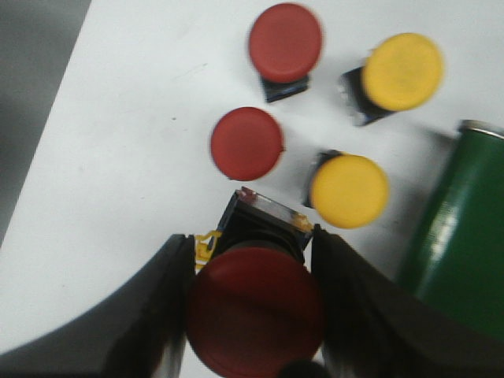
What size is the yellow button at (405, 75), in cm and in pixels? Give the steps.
Real size ≈ 3.5 cm
Opposite edges: (378, 47), (428, 98)
Apparent size = √((428 − 378)² + (98 − 47)²) = 71 px
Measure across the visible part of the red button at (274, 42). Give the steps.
Real size ≈ 3.5 cm
Opposite edges: (249, 42), (321, 42)
Apparent size = 321 − 249 = 72 px
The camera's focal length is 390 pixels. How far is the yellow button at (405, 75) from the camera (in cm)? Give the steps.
Distance from the camera = focal length × real size / apparent size = 390 × 3.5 / 71 = 19.2 cm
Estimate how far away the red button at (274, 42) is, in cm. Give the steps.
Distance from the camera = focal length × real size / apparent size = 390 × 3.5 / 72 = 19.0 cm
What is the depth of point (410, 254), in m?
0.21
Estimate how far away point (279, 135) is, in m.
0.19
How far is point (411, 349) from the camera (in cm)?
6.2
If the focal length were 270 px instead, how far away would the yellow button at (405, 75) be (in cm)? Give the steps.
Distance from the camera = focal length × real size / apparent size = 270 × 3.5 / 71 = 13.3 cm
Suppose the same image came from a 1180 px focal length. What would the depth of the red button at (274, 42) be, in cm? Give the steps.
Distance from the camera = focal length × real size / apparent size = 1180 × 3.5 / 72 = 57.4 cm
